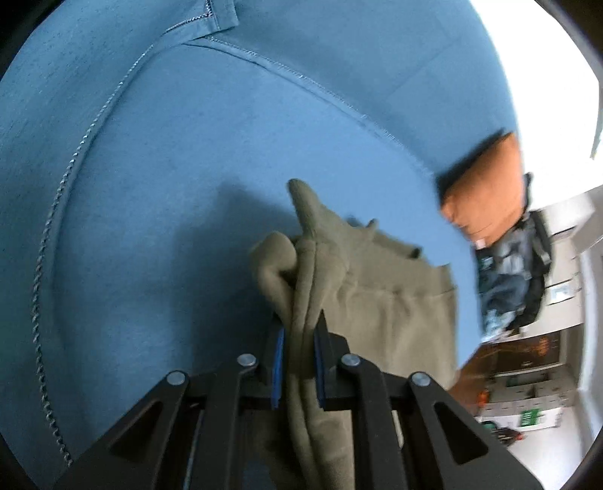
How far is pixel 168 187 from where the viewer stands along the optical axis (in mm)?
195

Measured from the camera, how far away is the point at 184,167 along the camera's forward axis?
0.683ft

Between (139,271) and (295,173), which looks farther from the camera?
(295,173)

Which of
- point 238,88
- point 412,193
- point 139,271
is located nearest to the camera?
point 139,271

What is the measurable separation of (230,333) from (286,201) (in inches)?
6.43

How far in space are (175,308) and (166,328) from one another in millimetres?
20

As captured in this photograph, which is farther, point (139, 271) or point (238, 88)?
point (238, 88)

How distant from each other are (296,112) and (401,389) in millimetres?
387

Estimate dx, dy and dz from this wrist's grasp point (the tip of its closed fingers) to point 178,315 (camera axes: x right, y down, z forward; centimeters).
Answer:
(-10.3, 1.6, 4.8)

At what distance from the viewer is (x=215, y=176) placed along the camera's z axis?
0.227 m

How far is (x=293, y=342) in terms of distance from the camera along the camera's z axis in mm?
98

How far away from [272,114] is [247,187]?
0.143 m

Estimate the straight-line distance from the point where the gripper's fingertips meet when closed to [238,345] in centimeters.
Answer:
10.5

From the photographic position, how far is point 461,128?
1.461 feet

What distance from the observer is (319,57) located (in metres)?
0.316

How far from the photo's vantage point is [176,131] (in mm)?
208

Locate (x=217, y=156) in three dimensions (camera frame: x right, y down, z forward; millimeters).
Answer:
(-89, -112, 233)

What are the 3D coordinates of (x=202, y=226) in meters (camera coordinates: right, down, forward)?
(-0.090, -0.029, 0.209)

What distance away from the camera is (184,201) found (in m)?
0.202

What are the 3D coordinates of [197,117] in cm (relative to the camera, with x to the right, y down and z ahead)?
(-12.1, -16.8, 22.6)

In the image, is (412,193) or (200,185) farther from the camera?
(412,193)

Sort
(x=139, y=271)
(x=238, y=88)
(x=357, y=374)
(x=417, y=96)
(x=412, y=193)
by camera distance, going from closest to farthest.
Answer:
(x=357, y=374), (x=139, y=271), (x=238, y=88), (x=417, y=96), (x=412, y=193)

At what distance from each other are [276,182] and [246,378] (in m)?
0.240

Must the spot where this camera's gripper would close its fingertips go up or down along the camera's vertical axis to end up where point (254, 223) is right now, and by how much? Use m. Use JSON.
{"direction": "up", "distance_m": 0.070}

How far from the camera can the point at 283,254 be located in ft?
0.388

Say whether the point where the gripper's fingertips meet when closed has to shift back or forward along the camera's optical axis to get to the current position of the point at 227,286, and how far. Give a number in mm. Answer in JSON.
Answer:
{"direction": "forward", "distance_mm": 81}

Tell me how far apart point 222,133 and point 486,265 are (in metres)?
1.273
